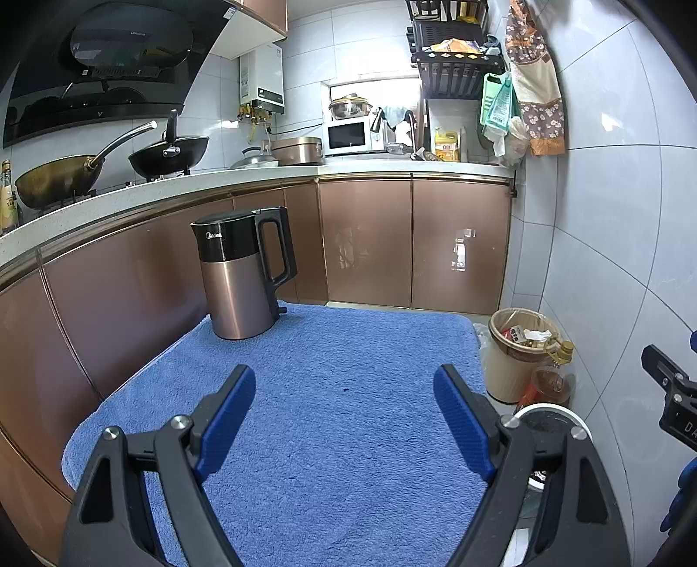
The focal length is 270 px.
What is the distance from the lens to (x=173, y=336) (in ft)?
1.81

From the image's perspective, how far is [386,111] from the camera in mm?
1241

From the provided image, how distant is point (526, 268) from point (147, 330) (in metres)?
1.27

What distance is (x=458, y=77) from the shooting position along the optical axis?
91.5 cm

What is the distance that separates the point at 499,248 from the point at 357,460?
1.13m

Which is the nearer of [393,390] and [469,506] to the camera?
[469,506]

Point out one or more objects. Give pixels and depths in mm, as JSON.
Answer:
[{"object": "copper kettle", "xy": [242, 273], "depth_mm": 477}]

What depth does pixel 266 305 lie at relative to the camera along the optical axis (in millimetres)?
532

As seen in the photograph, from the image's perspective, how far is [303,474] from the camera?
0.24m

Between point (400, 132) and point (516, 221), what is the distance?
2.918ft

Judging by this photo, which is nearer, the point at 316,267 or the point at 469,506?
the point at 469,506

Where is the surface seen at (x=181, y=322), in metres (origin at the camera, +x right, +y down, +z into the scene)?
(-0.407, 0.072, 0.578)

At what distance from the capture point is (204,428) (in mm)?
66

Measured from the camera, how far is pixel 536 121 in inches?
22.30

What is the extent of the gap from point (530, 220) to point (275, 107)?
1.62 metres

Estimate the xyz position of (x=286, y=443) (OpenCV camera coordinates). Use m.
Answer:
(-0.071, 0.183, 0.286)

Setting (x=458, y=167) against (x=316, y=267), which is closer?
(x=458, y=167)

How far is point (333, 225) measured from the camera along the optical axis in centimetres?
128.2
